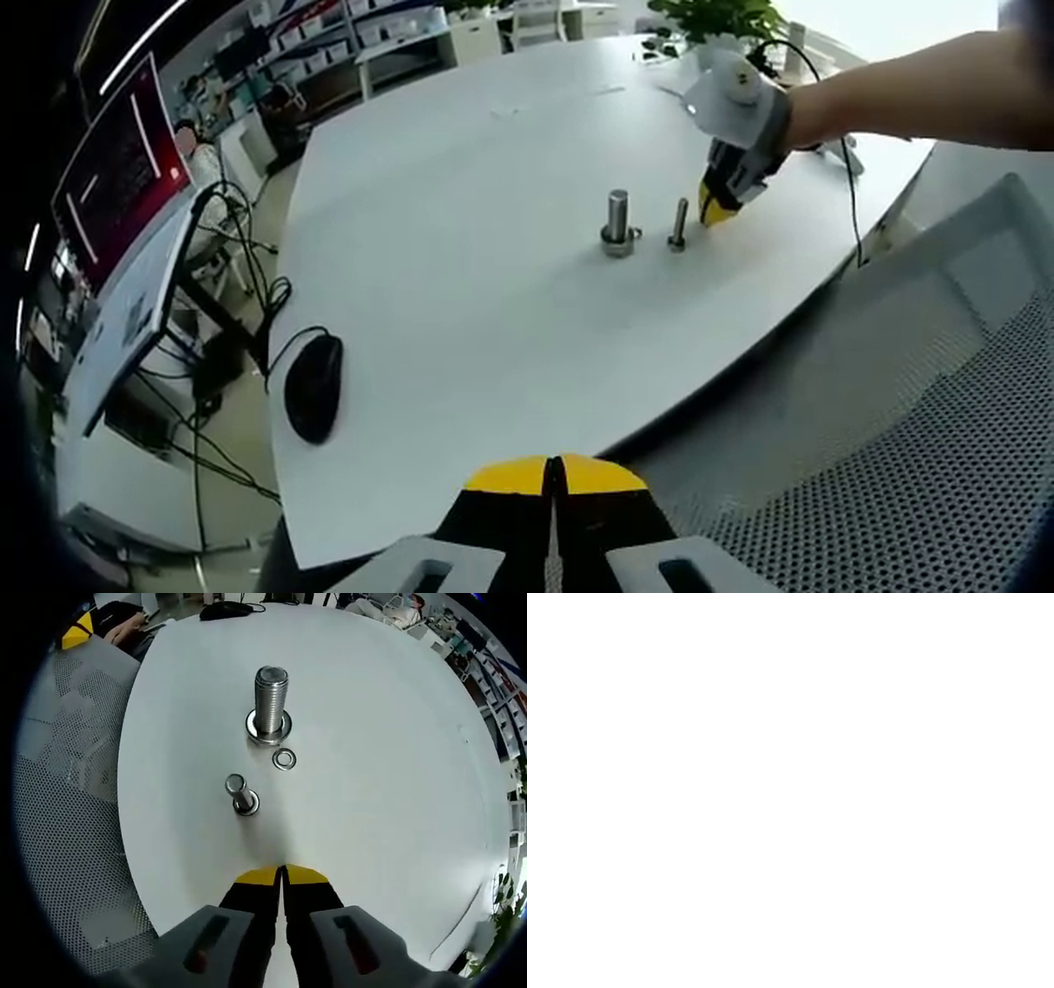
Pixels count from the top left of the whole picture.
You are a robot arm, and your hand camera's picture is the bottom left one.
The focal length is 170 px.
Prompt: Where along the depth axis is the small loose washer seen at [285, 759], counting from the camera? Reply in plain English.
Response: 145 mm from the camera.

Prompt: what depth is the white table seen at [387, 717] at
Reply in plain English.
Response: I'd say 170 mm.

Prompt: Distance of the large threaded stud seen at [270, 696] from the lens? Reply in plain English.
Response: It's 92 mm away.

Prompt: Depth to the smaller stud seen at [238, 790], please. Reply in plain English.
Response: I'd estimate 73 mm.

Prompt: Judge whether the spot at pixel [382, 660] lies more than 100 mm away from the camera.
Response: Yes

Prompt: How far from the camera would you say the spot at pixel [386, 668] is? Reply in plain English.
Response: Approximately 202 mm.

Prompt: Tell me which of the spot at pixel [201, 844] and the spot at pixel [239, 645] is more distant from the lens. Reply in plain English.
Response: The spot at pixel [239, 645] is further away.

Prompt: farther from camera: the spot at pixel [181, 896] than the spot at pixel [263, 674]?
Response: Yes

